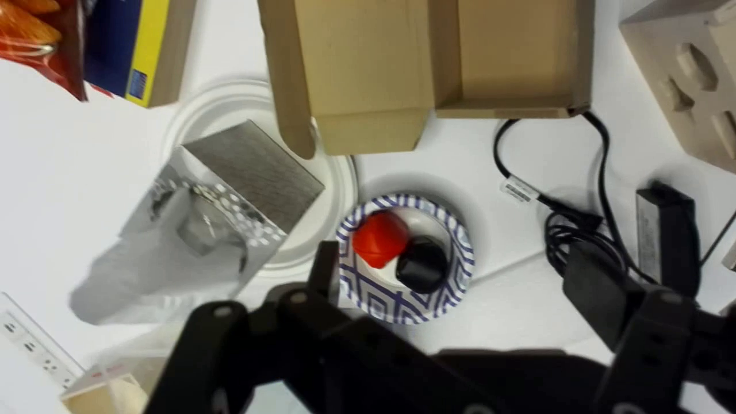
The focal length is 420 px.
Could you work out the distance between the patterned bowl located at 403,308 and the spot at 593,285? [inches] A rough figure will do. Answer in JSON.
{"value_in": 13}
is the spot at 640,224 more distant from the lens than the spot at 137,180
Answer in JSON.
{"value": false}
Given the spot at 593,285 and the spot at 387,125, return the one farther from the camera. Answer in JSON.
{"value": "spot at 387,125"}
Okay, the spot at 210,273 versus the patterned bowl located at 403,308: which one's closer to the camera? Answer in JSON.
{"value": "spot at 210,273"}
